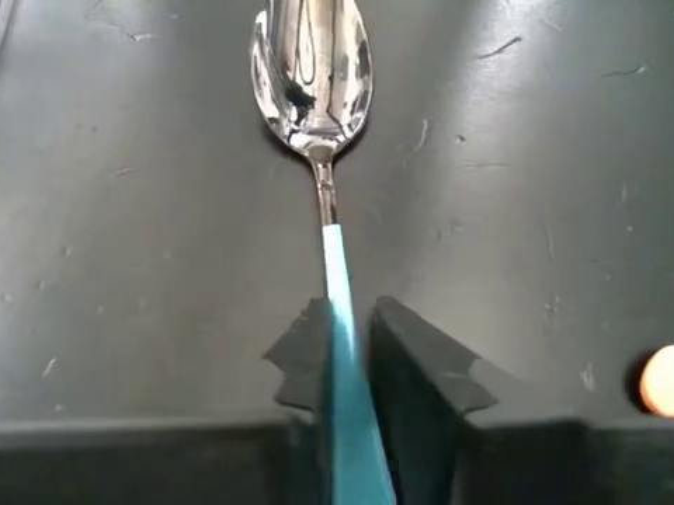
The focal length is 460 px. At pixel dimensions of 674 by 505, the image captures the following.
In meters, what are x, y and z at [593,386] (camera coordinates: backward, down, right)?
(-0.110, 0.031, 0.060)

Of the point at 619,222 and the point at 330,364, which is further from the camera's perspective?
the point at 619,222

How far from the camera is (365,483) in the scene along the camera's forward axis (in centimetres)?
9.8

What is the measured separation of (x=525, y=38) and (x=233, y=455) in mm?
157

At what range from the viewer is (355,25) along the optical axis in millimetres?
129

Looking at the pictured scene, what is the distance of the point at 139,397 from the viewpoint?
0.345ft

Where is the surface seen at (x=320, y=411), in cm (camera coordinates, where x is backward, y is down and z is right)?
(-6.1, 2.1, -0.2)

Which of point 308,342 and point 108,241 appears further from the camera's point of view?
point 108,241

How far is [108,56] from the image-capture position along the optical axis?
0.467 ft

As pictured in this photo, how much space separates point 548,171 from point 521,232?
21mm

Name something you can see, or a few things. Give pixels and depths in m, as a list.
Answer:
- spoon (315, 70): 0.124 m

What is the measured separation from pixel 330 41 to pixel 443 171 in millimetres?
48

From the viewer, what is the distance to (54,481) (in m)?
0.035

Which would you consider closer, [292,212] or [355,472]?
[355,472]

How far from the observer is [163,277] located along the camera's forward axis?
0.116m

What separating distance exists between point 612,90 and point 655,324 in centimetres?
7.2

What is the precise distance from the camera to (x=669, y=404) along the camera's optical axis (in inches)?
4.16

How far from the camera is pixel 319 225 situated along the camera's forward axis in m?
0.123
